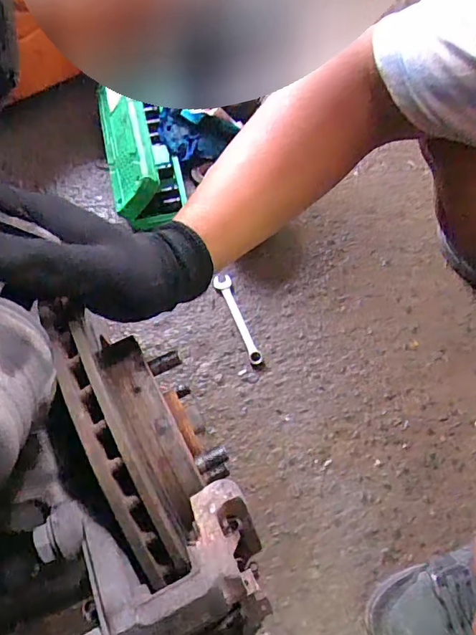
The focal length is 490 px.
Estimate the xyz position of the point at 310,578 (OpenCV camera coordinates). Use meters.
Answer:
(0.086, 0.308, 0.580)

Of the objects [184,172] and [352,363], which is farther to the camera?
[184,172]

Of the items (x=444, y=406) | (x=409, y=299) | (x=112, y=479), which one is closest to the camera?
(x=112, y=479)

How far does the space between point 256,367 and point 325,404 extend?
10.7cm

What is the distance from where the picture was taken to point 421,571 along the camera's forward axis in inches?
21.65

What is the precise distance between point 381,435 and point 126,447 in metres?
0.500

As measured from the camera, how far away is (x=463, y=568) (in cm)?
53.2

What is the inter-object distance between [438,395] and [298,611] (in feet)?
1.076

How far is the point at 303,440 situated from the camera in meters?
0.650

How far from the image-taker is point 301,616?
0.565 metres

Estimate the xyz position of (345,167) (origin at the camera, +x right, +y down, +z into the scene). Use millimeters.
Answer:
(84, -117, 384)

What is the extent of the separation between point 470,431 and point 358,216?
0.359m

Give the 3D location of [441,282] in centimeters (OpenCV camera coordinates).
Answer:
(31.1, -5.3, 75.0)

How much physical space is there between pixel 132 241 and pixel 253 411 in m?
0.430

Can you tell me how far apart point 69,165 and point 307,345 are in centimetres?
48.4

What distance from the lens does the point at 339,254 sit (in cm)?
76.6

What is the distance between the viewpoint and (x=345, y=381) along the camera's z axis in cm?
68.3

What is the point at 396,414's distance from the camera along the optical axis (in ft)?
2.179

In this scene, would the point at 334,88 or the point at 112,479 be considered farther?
the point at 334,88

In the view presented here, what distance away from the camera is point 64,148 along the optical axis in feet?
2.551

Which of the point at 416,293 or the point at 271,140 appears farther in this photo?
the point at 416,293

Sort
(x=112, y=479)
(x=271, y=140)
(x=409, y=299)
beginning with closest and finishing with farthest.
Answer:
(x=112, y=479), (x=271, y=140), (x=409, y=299)

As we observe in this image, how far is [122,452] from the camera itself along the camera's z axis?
0.223 metres
